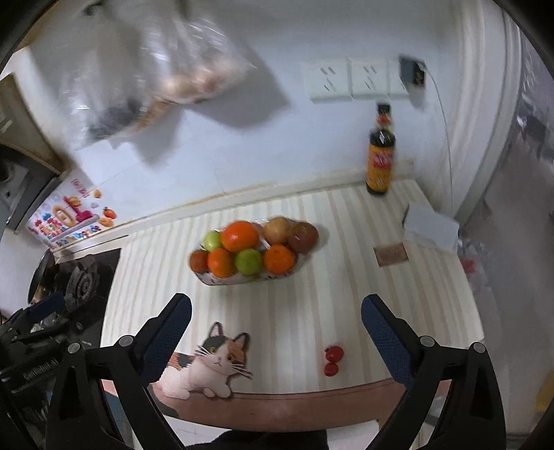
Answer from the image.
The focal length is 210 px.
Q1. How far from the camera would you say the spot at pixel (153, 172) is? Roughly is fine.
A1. 48 centimeters.

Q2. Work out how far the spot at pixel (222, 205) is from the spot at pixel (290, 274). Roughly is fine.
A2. 28 centimeters.

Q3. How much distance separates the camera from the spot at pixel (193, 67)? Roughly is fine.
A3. 22 centimeters.

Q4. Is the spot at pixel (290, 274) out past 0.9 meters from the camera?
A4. No.

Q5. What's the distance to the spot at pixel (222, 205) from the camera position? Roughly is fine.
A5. 58 centimeters.

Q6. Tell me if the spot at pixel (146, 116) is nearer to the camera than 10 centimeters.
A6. No.

